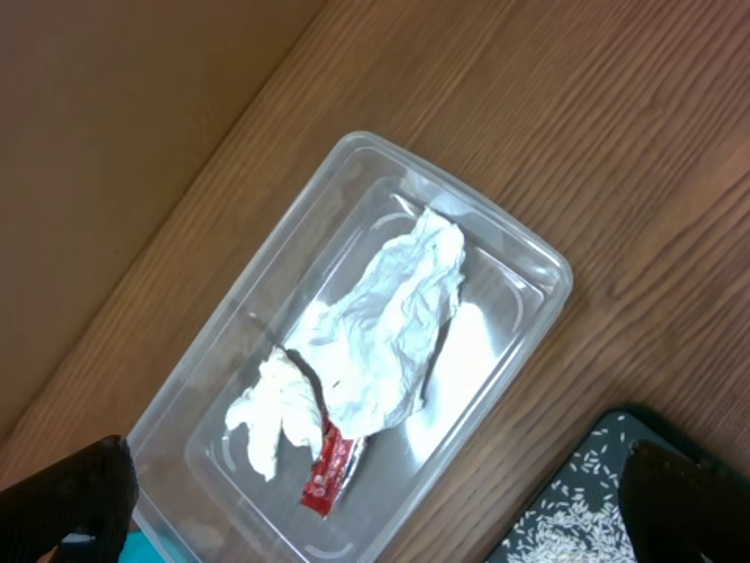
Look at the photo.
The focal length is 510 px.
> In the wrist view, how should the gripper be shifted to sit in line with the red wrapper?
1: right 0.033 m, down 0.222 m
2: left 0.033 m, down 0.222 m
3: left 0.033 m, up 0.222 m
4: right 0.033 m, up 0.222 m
2
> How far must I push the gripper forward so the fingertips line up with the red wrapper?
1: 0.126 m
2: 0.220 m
2
